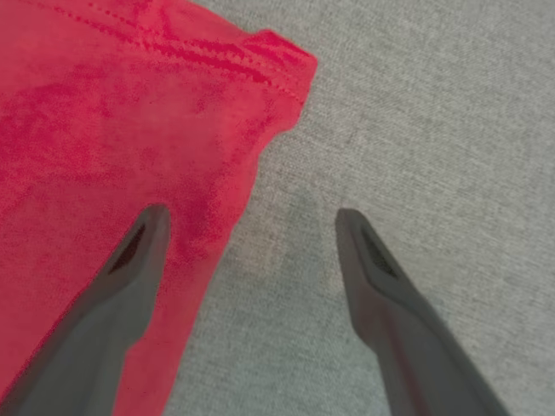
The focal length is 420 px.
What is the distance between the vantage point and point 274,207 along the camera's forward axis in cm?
15.3

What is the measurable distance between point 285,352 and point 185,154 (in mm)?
80

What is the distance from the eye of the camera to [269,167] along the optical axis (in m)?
0.152

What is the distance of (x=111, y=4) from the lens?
0.126 metres

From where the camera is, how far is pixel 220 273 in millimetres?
150

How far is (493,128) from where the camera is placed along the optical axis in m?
0.174

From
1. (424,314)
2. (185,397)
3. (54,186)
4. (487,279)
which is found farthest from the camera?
(487,279)

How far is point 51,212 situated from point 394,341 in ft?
0.341

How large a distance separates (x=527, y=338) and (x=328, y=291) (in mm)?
88

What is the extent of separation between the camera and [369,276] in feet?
0.284

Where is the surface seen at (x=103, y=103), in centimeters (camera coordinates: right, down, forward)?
(-5.5, -3.3, 12.6)

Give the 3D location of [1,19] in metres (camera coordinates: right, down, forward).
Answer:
(-0.086, -0.058, 0.117)

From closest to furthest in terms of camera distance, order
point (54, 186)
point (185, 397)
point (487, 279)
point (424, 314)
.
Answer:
point (424, 314)
point (54, 186)
point (185, 397)
point (487, 279)

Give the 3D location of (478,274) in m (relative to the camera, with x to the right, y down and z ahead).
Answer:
(0.078, 0.026, 0.173)

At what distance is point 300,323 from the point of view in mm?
156

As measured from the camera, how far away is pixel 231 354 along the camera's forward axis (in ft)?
0.495

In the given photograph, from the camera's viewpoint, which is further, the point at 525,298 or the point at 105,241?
the point at 525,298

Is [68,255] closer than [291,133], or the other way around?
[68,255]

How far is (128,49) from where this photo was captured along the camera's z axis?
128mm

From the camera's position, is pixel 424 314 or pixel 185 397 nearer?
pixel 424 314

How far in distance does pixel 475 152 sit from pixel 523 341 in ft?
0.258

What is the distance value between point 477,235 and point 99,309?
0.489 feet

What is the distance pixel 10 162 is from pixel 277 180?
0.290 feet
